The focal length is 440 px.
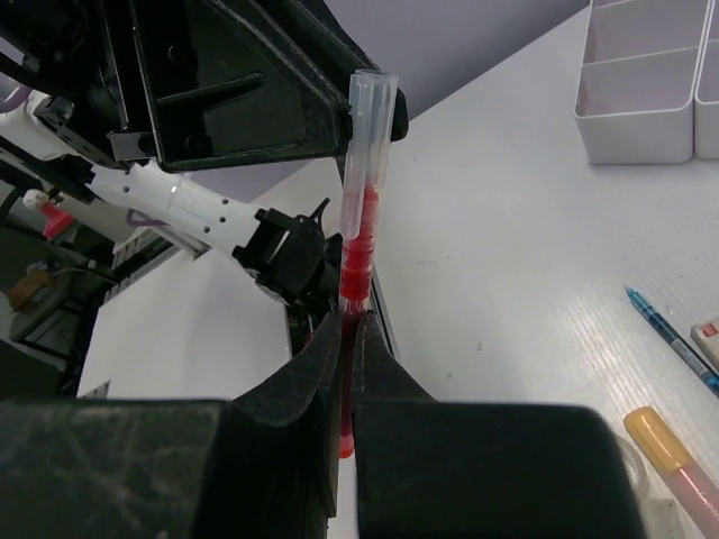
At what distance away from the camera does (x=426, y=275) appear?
0.508 m

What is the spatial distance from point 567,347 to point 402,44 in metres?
0.486

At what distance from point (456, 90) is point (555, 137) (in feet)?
0.808

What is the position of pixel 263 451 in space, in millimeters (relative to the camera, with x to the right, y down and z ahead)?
(-11, 20, 46)

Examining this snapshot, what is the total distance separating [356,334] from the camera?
0.121 m

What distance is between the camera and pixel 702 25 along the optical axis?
0.380 m

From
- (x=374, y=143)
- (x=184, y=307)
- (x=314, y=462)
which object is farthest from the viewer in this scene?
(x=184, y=307)

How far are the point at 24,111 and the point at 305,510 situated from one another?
0.436 m

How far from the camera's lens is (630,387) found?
0.342 m

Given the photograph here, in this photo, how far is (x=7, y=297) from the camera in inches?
86.00

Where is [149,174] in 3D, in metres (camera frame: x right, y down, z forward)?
(-0.232, -0.097, 0.463)

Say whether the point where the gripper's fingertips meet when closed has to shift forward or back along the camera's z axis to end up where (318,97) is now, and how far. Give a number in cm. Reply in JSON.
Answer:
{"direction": "back", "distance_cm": 3.8}

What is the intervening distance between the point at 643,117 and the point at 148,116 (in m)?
0.397

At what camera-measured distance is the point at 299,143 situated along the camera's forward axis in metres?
0.121

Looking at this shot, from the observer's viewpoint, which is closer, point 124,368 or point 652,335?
point 652,335

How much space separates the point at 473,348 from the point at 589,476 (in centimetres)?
41.4

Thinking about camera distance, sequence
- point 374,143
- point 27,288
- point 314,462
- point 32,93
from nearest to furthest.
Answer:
point 314,462, point 374,143, point 32,93, point 27,288

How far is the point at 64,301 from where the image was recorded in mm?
2159

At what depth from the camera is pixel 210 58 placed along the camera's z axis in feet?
0.467

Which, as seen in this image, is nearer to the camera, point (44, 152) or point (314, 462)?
point (314, 462)

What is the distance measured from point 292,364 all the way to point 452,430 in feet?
0.228

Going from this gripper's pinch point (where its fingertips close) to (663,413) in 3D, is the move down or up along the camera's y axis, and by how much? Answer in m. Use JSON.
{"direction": "down", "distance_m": 0.090}

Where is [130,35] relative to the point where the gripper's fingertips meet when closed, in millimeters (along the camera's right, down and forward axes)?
(-79, -102, 7)

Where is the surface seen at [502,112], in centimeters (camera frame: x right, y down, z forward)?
(17.5, -20.2, 57.7)

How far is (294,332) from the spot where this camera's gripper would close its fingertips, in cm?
43.7

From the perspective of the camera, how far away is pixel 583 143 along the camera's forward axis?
0.444m
